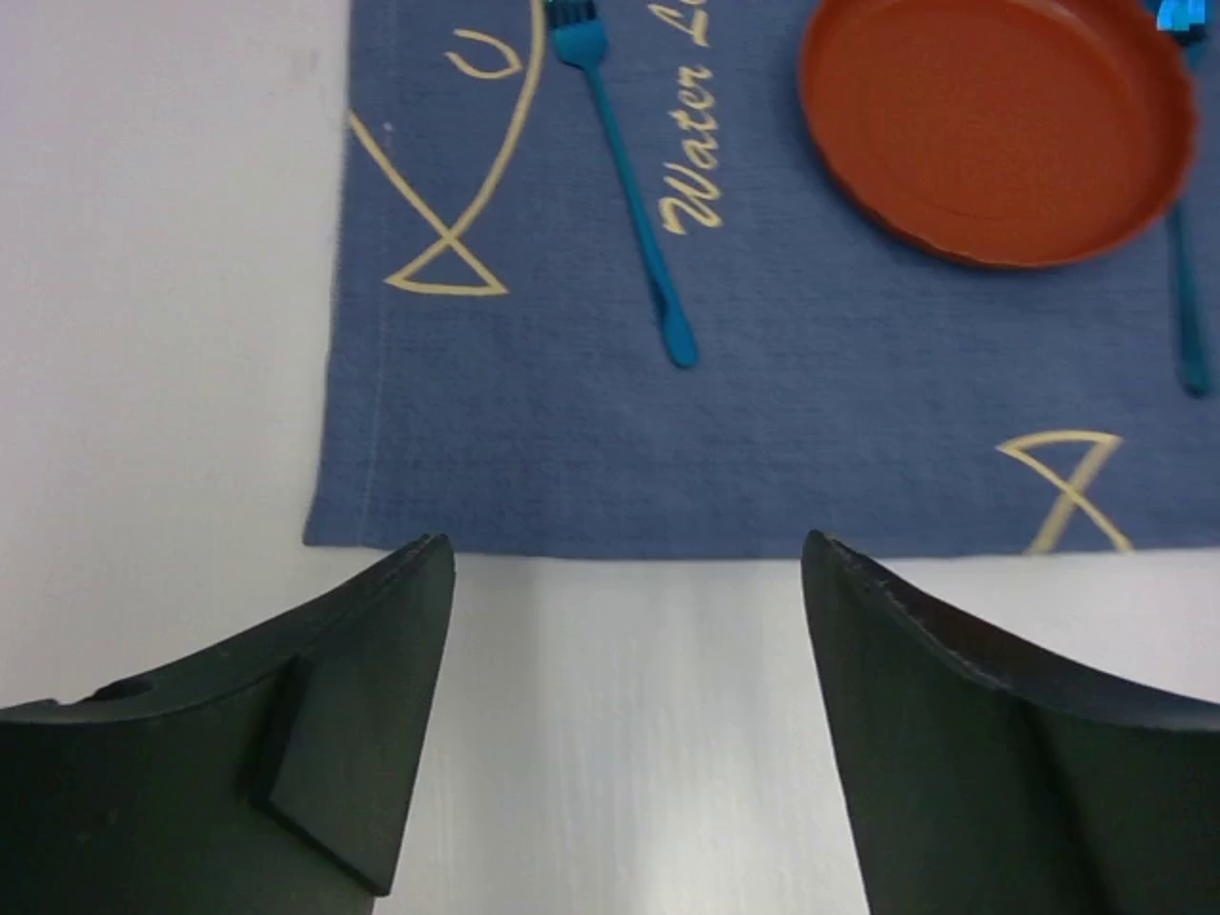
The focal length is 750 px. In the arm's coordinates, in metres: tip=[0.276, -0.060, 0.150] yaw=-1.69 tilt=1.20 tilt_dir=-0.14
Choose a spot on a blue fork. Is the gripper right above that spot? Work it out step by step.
Blue fork: at (578, 33)
Spot straight below the gripper: (615, 628)
Error right in the image ≈ -0.018 m
Error up in the image ≈ 0.270 m
Image right, in the arm's axes = (cos(yaw), sin(yaw)) = (cos(-1.69), sin(-1.69)) = (-0.119, -0.993)
Image up, in the arm's axes = (-sin(yaw), cos(yaw)) = (0.993, -0.119)
Move = error right * image right + error up * image up = -0.018 * (-0.119, -0.993) + 0.270 * (0.993, -0.119) = (0.270, -0.014) m
Target = tip + move = (0.276, -0.060) + (0.270, -0.014) = (0.546, -0.074) m
Distance to move = sqrt(0.270^2 + (-0.014)^2) = 0.270 m
Lined up (within 0.02 m)? 0.270 >= 0.02, so no
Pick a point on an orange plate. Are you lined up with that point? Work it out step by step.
Orange plate: at (1011, 132)
Spot straight below the gripper: (615, 628)
Error right in the image ≈ 0.183 m
Error up in the image ≈ 0.223 m
Image right, in the arm's axes = (cos(yaw), sin(yaw)) = (cos(-1.69), sin(-1.69)) = (-0.119, -0.993)
Image up, in the arm's axes = (-sin(yaw), cos(yaw)) = (0.993, -0.119)
Move = error right * image right + error up * image up = 0.183 * (-0.119, -0.993) + 0.223 * (0.993, -0.119) = (0.200, -0.208) m
Target = tip + move = (0.276, -0.060) + (0.200, -0.208) = (0.476, -0.268) m
Distance to move = sqrt(0.200^2 + (-0.208)^2) = 0.289 m
Lined up (within 0.02 m)? 0.289 >= 0.02, so no
